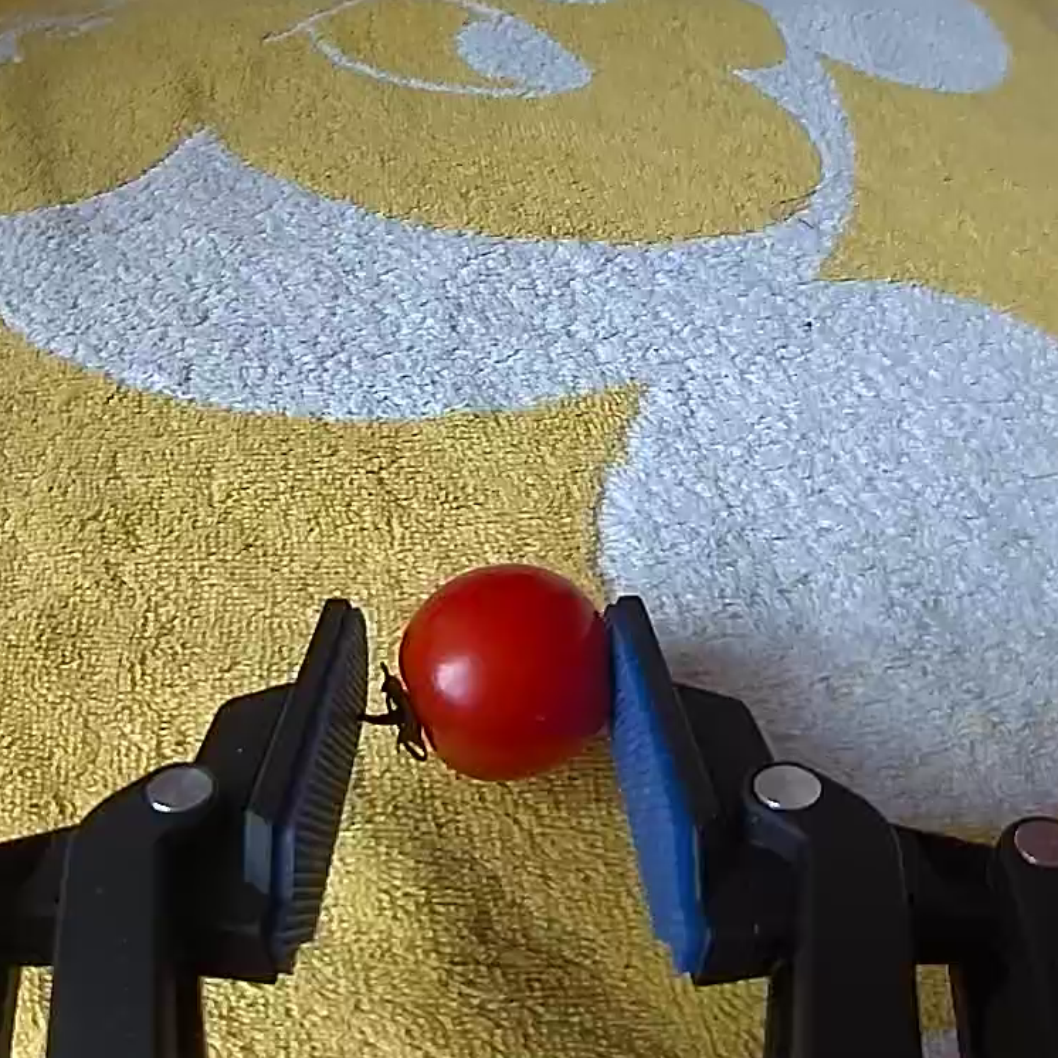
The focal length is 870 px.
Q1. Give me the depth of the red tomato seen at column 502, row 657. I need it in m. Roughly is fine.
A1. Its depth is about 0.10 m.

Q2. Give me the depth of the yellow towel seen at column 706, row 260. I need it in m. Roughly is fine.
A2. Its depth is about 0.22 m.

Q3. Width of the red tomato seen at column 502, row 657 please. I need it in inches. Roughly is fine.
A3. 1 in wide.

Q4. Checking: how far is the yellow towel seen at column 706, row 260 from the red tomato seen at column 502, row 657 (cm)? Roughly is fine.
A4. Close to 14 cm.

